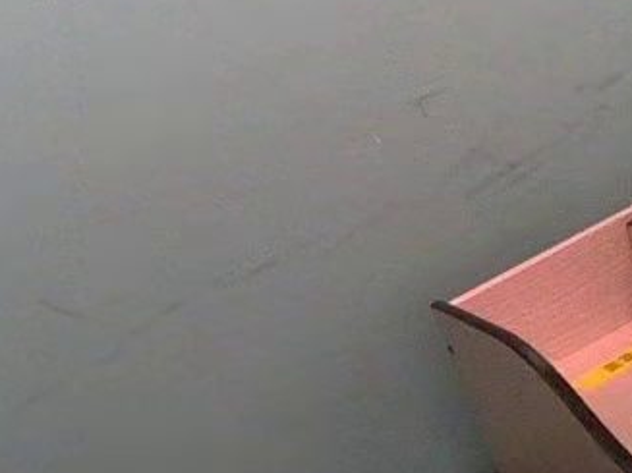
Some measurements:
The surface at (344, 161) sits 16.2 inches from the camera.
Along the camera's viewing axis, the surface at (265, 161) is 15.6 inches out.
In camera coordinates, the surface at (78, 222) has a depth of 14.4 inches.
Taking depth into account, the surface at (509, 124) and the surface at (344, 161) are 4.1 inches apart.
